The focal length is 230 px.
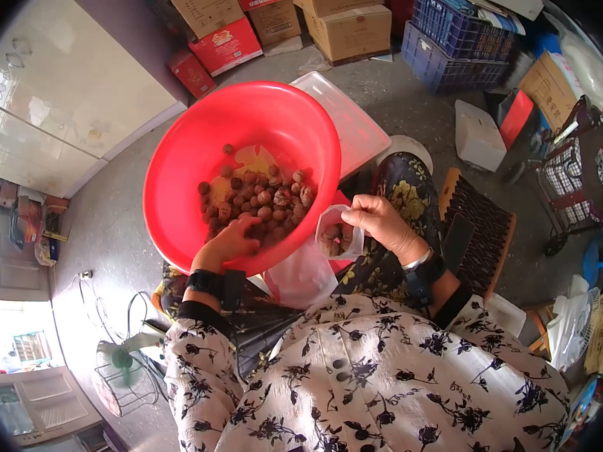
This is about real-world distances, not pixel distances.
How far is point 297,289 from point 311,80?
0.648 metres

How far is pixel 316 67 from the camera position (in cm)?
103.0

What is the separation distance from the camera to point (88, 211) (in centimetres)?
130.7

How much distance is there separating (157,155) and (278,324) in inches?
20.79

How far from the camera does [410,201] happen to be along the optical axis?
1.325 ft

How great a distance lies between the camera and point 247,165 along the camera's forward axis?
2.105 feet

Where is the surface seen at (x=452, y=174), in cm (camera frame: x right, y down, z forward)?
(42.3, -14.5, 54.3)

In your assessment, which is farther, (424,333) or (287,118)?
(287,118)

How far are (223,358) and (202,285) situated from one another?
0.391ft

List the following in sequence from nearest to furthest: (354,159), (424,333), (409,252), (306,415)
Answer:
(306,415) → (424,333) → (409,252) → (354,159)

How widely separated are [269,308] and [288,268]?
0.109 metres

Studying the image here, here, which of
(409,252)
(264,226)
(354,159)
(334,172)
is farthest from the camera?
(354,159)

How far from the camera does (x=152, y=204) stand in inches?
20.22

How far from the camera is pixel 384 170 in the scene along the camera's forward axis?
1.476ft

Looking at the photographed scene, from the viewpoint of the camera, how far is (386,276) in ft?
1.349

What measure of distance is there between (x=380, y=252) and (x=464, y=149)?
2.412 feet

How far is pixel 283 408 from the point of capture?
0.202 meters

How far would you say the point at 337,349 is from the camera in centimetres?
26.5

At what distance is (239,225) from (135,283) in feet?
3.498

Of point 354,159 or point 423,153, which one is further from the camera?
point 423,153

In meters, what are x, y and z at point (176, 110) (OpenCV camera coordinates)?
(-0.782, -0.735, 1.174)

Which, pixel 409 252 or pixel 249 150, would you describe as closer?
pixel 409 252

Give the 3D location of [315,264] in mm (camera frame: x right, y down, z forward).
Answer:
(33, 89, 532)
